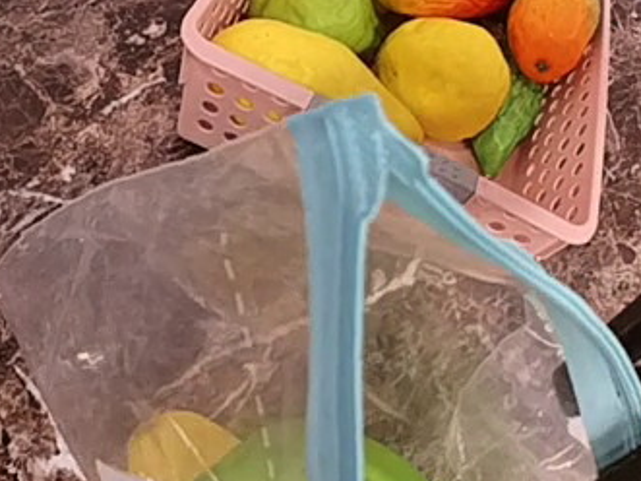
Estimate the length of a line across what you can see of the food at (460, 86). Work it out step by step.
Actual span ~ 7.2 cm
Edges: (405, 24), (491, 121)
Apparent span = sqrt((491 - 405)**2 + (121 - 24)**2) = 130 px
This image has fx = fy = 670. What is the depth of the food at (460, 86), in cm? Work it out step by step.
Distance from the camera = focal length * actual span / apparent span = 670 * 7.2 / 130 = 37.1 cm
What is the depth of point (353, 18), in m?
0.32
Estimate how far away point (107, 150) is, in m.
0.31
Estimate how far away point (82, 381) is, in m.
0.27
